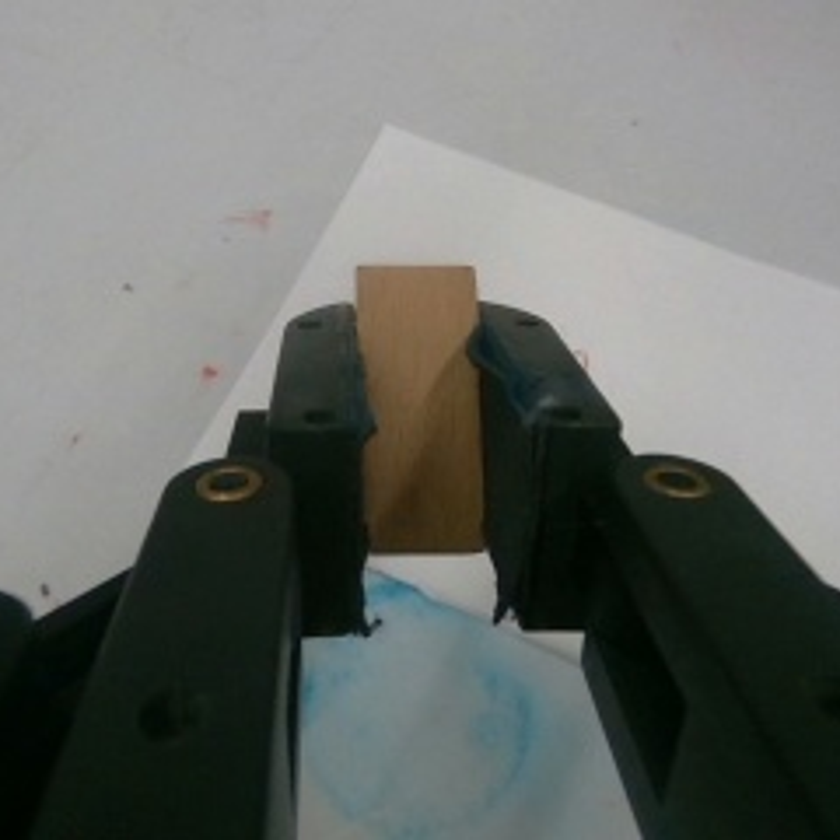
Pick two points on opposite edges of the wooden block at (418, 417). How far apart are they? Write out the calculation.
Real span ≈ 4.0 cm
Edges: (415, 266), (422, 549)
Span in pixels = sqrt((422 - 415)^2 + (549 - 266)^2) = 283 px
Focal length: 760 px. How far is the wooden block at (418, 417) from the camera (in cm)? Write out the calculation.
Distance from the camera = focal length * real span / span in pixels = 760 * 4.0 / 283 = 10.7 cm
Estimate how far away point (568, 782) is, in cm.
14.6
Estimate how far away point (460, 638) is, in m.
0.156
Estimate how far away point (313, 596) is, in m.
0.087
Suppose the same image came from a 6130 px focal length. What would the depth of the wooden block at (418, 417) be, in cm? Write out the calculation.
Distance from the camera = focal length * real span / span in pixels = 6130 * 4.0 / 283 = 86.6 cm
